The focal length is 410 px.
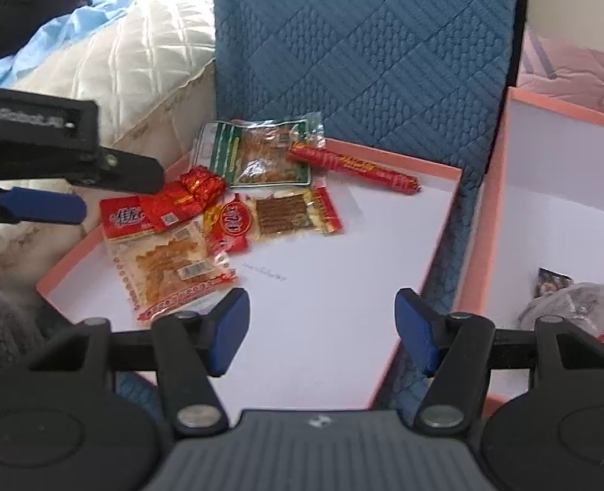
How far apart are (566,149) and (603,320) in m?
0.18

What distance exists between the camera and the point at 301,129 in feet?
1.52

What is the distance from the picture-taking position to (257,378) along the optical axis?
29.8 cm

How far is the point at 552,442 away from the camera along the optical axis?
0.154 ft

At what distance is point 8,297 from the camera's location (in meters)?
0.31

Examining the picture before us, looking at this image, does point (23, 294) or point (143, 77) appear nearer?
point (23, 294)

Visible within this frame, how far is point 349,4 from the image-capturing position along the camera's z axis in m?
0.36

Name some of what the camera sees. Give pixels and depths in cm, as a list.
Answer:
- deeper pink box [594,166]: 33.6 cm
- green packet [260,158]: 45.5 cm
- dark packet [578,300]: 27.1 cm
- red packet [132,216]: 39.8 cm
- red sausage stick [355,169]: 42.2 cm
- shallow pink-rimmed tray [349,244]: 37.9 cm

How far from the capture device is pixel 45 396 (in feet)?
0.19

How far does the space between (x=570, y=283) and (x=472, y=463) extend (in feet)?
1.04

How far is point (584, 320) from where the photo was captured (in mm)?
257

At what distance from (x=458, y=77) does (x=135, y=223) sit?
354 mm

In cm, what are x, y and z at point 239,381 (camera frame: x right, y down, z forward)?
(-4.7, 10.3, 29.7)

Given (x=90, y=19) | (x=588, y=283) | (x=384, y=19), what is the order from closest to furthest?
1. (x=588, y=283)
2. (x=384, y=19)
3. (x=90, y=19)

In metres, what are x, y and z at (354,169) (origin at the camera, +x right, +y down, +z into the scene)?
(0.055, -0.079, 0.422)

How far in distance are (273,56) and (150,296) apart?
0.29 meters

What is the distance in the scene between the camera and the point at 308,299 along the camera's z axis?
34.1cm

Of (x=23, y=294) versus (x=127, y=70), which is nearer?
(x=23, y=294)
